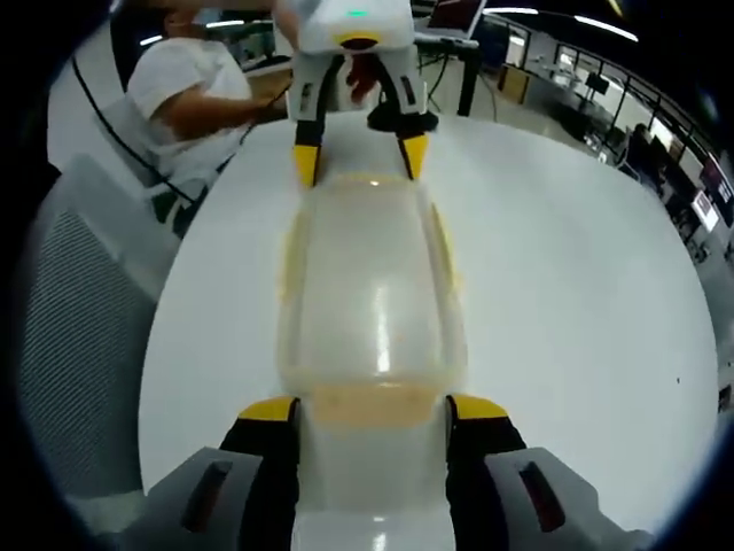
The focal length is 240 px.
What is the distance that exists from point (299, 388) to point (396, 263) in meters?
0.105

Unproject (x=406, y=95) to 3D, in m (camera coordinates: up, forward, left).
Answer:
(0.148, 0.150, -0.028)

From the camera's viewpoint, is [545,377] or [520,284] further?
[520,284]

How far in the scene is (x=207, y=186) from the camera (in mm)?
413

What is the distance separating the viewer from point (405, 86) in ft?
0.474

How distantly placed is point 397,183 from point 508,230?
0.114 m

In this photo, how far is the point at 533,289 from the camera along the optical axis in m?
0.160

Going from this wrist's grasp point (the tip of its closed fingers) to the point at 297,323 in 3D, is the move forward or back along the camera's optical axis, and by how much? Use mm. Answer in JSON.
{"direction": "forward", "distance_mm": 20}

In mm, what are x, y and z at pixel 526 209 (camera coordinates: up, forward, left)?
(76, 208, -164)

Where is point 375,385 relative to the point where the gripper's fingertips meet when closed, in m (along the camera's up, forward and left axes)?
(-0.002, 0.000, 0.009)

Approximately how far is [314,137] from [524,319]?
0.219m

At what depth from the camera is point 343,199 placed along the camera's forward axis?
0.208 meters

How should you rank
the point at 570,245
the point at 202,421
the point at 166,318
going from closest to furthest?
1. the point at 202,421
2. the point at 166,318
3. the point at 570,245

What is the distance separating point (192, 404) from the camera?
11.6 centimetres

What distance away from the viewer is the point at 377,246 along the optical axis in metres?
0.179

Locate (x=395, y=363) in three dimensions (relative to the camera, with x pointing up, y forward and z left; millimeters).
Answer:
(-47, 135, -14)

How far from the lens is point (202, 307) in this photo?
15.3 cm

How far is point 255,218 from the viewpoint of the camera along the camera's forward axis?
199mm

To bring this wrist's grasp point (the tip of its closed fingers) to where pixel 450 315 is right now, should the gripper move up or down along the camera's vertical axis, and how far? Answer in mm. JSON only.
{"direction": "up", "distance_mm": 34}

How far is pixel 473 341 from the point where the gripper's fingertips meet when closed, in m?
0.058

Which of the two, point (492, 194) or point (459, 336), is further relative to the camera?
point (492, 194)

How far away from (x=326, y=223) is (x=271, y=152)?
170 mm

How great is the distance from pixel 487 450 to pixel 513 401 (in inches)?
3.06

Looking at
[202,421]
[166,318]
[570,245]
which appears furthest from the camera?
[570,245]

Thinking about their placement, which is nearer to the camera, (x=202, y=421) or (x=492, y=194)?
(x=202, y=421)

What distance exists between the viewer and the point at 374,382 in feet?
0.423

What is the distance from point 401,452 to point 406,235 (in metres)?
0.150
